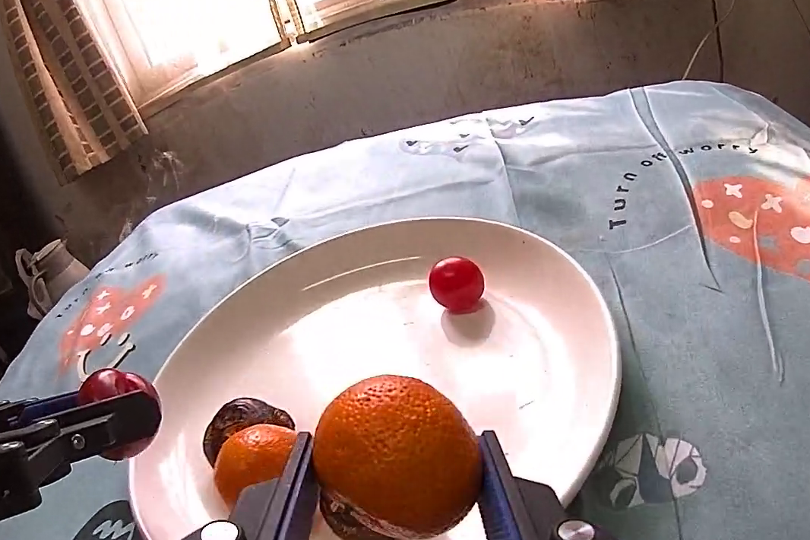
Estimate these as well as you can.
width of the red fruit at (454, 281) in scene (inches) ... 1.2
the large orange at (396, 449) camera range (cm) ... 10.0
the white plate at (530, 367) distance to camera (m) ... 0.213
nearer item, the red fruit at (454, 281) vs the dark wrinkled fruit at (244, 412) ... dark wrinkled fruit
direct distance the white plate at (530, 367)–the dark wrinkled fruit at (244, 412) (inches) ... 5.5
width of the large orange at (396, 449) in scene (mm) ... 41
